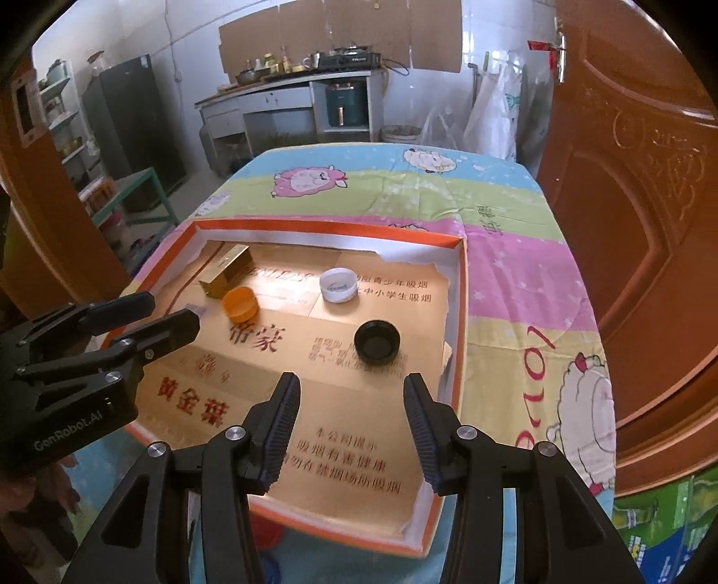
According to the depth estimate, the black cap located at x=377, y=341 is 18.5 cm from the camera.
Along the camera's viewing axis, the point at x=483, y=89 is 94.5 cm out.
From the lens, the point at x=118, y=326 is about 13.5 cm away.
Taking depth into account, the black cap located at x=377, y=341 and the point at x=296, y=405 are 8.7 cm apart.
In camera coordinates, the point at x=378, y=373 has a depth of 18.0 cm.
